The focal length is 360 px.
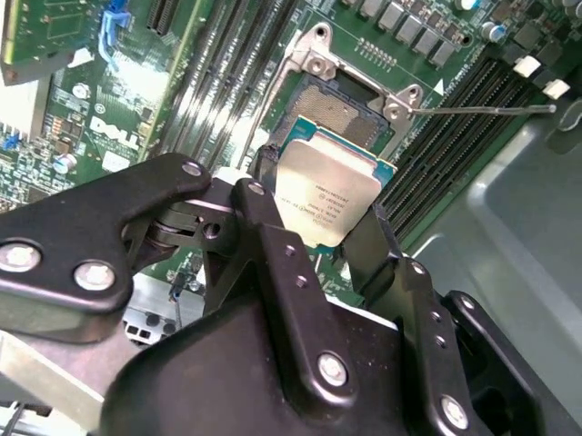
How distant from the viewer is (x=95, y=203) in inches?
2.95

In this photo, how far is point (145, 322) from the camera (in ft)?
0.960

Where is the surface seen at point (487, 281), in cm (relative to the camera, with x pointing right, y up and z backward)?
(9.7, -3.2, -17.6)

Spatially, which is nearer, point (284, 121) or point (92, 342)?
point (92, 342)

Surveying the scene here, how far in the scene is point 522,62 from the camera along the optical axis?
0.159 m

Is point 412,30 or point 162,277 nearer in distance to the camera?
point 412,30

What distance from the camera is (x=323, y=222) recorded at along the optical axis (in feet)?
0.510

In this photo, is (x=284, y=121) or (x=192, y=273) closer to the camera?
(x=284, y=121)

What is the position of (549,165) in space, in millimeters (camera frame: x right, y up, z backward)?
(128, 24, -176)

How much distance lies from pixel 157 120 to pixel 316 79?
78 millimetres

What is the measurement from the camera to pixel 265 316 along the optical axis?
74mm

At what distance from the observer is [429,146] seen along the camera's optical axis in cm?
19.8

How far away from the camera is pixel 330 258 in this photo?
244mm

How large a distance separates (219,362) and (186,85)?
6.01 inches

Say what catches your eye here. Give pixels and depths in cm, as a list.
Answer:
- cpu (329, 193): 14.8 cm
- thin lever (482, 109): 14.1 cm

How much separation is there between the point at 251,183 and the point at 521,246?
0.444ft

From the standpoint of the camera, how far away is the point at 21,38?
0.359ft

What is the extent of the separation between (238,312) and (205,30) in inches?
5.65
